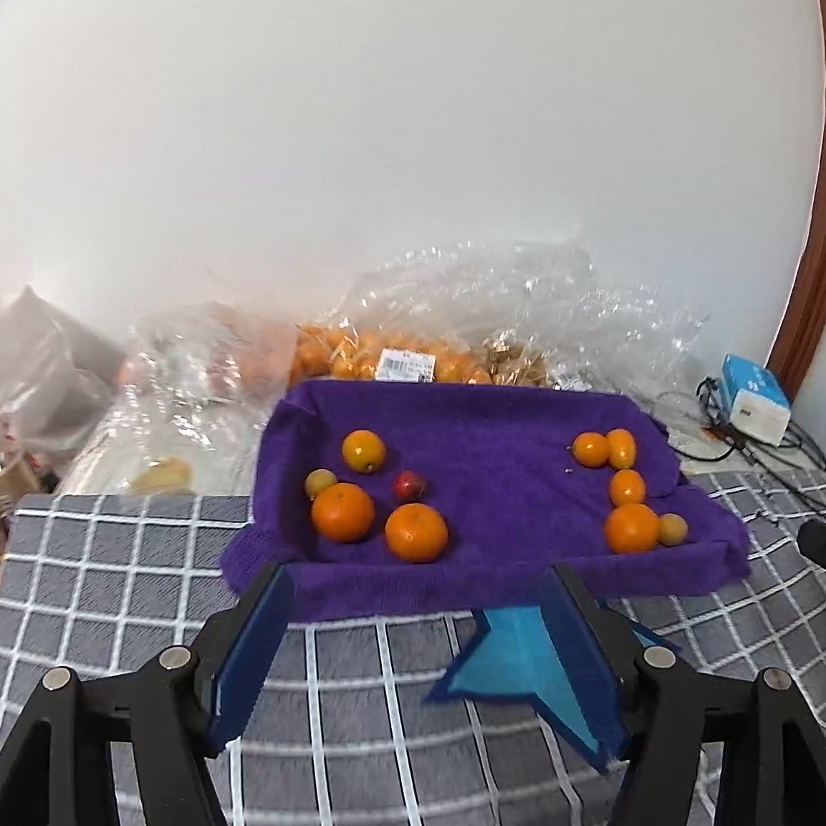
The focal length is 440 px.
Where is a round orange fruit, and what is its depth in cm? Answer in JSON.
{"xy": [414, 531], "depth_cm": 27.1}
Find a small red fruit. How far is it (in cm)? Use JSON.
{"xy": [410, 486], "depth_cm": 31.3}
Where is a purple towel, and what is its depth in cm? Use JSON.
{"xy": [521, 508], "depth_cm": 32.7}
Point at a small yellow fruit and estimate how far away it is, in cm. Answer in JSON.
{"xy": [318, 479], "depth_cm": 30.3}
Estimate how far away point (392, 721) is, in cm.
20.2
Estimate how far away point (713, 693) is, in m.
0.06
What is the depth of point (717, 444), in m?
0.44
